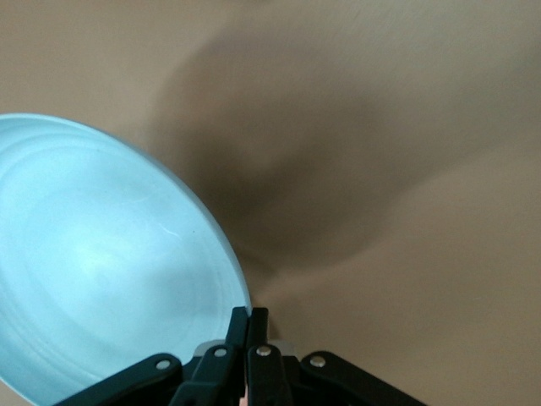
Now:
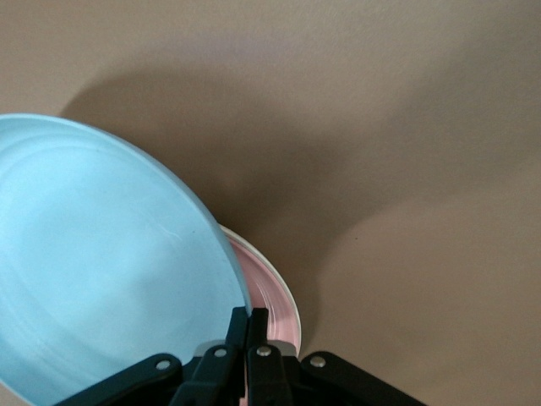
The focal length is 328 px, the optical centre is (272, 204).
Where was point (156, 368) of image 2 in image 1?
on the gripper
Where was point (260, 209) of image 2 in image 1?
hidden
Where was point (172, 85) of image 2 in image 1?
hidden
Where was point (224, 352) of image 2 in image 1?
on the gripper
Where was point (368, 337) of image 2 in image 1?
hidden
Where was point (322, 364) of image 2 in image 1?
on the gripper
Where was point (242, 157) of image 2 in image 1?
hidden
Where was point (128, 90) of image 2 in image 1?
hidden
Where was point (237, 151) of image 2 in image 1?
hidden
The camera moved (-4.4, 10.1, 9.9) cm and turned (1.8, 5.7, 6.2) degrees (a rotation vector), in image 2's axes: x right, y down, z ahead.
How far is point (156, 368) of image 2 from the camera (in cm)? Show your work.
In image 1: it moves with the camera, so can't triangulate
Depth by eye: about 10.5 cm
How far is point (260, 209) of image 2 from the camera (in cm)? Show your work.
In image 1: hidden, so can't triangulate
Depth by eye: about 21.7 cm
